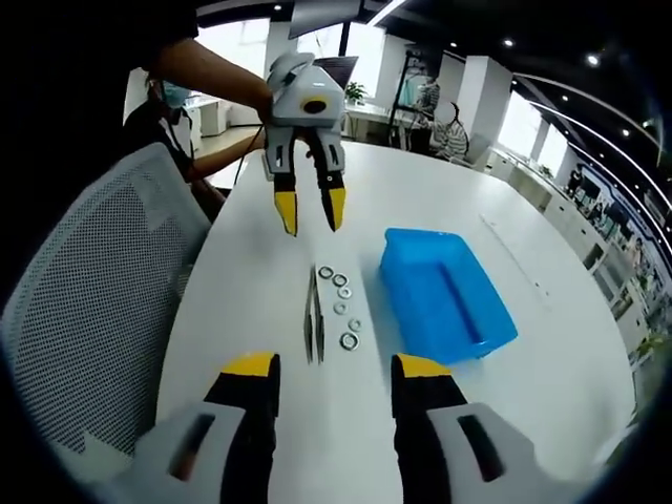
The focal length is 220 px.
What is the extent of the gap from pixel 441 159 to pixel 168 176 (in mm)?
2395

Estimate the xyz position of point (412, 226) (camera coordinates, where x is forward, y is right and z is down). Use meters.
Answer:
(0.377, 0.133, -0.054)

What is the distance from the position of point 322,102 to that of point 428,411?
0.799ft

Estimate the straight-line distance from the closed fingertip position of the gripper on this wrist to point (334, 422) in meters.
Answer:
0.078

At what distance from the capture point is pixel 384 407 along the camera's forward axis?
0.524ft

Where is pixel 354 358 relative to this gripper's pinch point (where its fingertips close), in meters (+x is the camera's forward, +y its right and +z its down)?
(0.068, 0.012, 0.034)

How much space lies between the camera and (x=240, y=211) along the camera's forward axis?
33.8 centimetres

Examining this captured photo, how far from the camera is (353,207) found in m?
0.393

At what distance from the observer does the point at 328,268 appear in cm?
27.4

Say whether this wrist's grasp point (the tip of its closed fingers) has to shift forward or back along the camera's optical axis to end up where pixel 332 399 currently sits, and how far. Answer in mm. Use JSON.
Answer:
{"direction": "forward", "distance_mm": 36}

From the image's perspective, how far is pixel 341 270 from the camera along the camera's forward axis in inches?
10.85

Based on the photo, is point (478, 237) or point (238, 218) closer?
point (238, 218)

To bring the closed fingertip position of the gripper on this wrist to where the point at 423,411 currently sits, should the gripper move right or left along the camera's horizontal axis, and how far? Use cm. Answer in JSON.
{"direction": "right", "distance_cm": 2.6}

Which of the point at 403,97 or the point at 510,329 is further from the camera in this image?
the point at 403,97

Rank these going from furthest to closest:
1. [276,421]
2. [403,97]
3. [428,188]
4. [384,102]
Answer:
[384,102], [403,97], [428,188], [276,421]

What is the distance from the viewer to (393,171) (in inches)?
22.68

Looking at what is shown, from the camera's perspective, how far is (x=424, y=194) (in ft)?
1.619

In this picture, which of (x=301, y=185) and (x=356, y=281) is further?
(x=301, y=185)

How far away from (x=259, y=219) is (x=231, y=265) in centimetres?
10.0

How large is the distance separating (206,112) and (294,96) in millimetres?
4141

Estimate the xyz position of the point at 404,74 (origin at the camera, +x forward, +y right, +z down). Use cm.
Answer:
(134.6, 57.6, -155.4)

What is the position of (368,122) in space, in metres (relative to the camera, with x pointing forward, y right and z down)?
(2.446, 0.395, -1.714)

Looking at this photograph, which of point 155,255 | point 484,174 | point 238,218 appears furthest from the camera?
point 484,174

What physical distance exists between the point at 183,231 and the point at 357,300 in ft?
0.830

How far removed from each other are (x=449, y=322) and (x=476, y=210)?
1.318ft

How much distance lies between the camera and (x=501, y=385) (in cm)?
17.2

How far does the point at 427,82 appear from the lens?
135.3 cm
